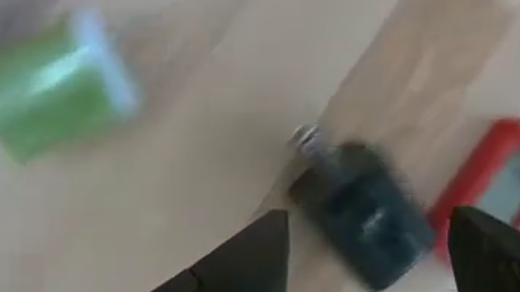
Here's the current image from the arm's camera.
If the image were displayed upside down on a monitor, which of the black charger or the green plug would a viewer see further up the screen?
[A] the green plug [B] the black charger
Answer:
B
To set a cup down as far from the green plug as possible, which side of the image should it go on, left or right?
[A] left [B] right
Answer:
B
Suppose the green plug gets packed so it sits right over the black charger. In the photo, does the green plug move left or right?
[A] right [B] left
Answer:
A
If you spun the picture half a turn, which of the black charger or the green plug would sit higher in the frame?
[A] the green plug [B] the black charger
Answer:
B
